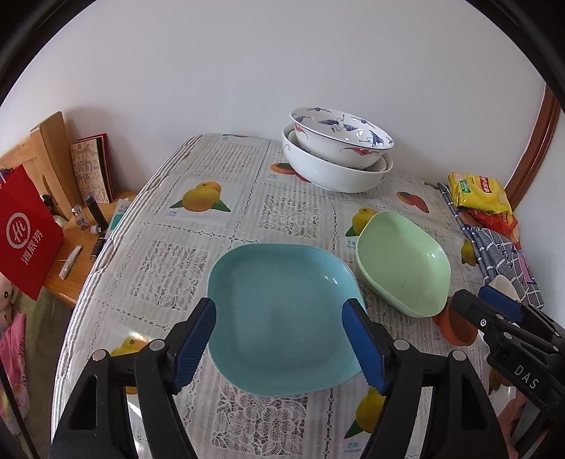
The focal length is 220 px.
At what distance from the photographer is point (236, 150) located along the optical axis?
391 millimetres

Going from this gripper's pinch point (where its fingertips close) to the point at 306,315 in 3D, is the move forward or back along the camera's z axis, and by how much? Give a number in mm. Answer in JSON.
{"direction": "forward", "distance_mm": 71}

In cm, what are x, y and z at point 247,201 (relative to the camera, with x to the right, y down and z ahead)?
(-4.4, -6.3, 30.0)

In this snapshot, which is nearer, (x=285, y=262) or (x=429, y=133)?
(x=285, y=262)

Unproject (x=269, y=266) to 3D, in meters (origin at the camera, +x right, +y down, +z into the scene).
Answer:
(-0.010, 0.021, 0.221)

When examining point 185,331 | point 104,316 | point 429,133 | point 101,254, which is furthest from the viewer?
point 429,133

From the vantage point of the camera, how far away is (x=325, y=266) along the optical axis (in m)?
0.23

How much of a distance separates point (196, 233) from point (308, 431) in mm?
246

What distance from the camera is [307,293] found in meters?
0.21

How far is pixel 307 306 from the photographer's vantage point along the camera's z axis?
8.14 inches

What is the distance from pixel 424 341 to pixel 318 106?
44.9 cm

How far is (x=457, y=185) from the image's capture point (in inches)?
14.71

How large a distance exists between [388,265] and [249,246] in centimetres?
18.2

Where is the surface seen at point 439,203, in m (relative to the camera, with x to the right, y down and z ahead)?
(0.369, -0.098, 0.396)

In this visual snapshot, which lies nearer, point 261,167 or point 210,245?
point 210,245

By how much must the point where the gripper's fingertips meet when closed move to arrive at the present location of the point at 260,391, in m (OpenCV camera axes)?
(-0.013, 0.070, 0.000)

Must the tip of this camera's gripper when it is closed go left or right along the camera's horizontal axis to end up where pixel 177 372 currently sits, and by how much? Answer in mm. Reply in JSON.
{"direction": "left", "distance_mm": 35}

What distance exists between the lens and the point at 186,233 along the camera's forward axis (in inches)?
9.90

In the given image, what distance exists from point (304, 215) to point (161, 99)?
0.43m

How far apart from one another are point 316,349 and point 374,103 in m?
0.46

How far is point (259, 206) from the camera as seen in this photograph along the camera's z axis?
0.972ft

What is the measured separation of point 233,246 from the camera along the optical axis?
248 mm

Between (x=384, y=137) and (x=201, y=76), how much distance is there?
0.39 m

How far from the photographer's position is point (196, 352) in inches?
3.12

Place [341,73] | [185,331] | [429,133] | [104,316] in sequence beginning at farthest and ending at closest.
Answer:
[429,133], [341,73], [104,316], [185,331]

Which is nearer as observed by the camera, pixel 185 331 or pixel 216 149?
pixel 185 331

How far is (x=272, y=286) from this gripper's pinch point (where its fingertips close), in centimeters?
8.4
